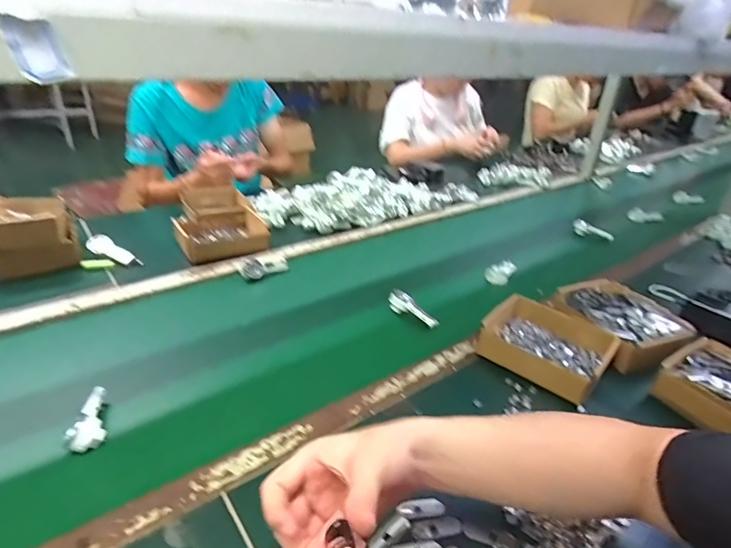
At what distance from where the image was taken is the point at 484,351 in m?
0.669

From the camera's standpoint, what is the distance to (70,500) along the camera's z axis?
0.481 meters

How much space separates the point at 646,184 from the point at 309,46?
66.76 inches

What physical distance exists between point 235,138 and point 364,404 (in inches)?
40.81

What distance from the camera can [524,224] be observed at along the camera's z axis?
3.893 feet

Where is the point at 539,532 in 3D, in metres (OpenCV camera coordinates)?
(0.176, 0.261, 0.450)

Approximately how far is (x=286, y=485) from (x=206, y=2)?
0.354 m

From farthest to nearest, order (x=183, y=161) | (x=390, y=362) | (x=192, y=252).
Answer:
(x=183, y=161) → (x=192, y=252) → (x=390, y=362)

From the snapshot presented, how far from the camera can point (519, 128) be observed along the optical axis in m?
2.237

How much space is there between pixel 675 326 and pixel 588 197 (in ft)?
2.690

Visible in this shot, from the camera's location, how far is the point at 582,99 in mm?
2027

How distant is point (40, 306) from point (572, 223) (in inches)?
44.95

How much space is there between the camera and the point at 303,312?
74.1 centimetres

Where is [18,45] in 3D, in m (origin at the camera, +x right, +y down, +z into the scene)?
(-0.205, -0.135, 0.264)

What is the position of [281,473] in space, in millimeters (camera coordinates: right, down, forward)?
(-65, 153, 343)

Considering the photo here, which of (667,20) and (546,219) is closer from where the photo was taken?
(667,20)

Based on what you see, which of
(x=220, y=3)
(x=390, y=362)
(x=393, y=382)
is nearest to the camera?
(x=220, y=3)

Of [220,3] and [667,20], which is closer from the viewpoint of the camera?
[220,3]

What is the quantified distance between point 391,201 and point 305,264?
34.5 centimetres

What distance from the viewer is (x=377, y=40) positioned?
39.9 cm

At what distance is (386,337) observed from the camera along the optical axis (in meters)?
0.783

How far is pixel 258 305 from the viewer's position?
2.753 ft

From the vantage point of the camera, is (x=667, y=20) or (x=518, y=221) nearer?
(x=667, y=20)
